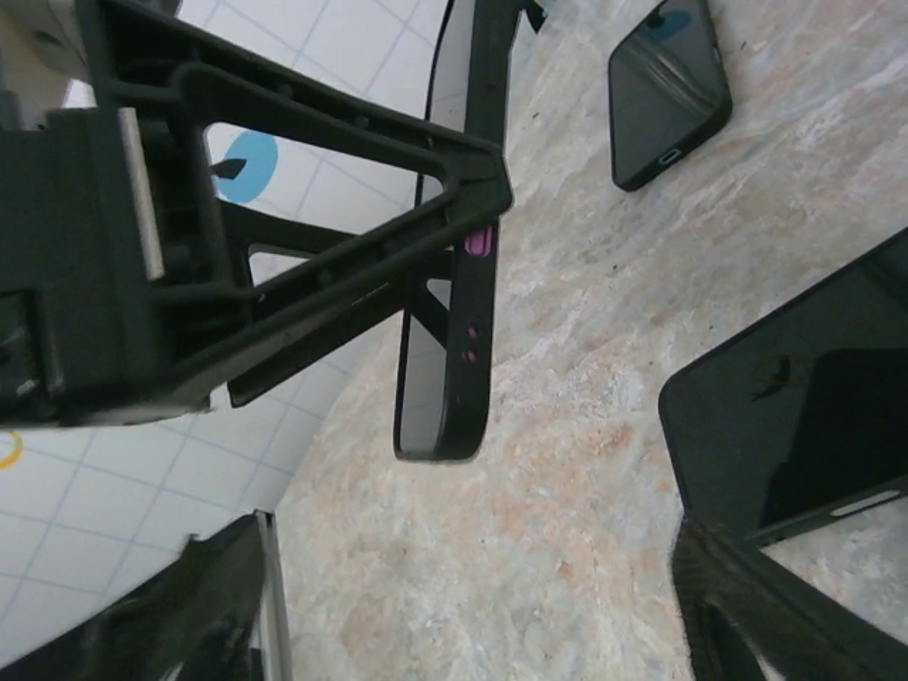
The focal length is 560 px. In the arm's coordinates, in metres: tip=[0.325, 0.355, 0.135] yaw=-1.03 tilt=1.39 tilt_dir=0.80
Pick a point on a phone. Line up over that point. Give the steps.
Phone: at (786, 433)
Going straight down, the gripper lands at: (849, 676)
Gap right in the image ≈ 0.018 m (measured parallel to the ground, though from here the point appears left of the landing spot)
Gap up in the image ≈ 0.064 m
Image right, in the arm's axes = (cos(yaw), sin(yaw)) = (cos(-1.03), sin(-1.03)) = (0.515, -0.857)
Image up, in the arm's axes = (-sin(yaw), cos(yaw)) = (0.857, 0.515)
Move = gap right × image right + gap up × image up = 0.018 × (0.515, -0.857) + 0.064 × (0.857, 0.515) = (0.064, 0.018) m
Target = tip + move = (0.325, 0.355) + (0.064, 0.018) = (0.389, 0.373) m
Length of the move = √(0.064² + 0.018²) = 0.066 m
Lined up before moving (within 0.02 m)? 0.066 ≥ 0.02, so no
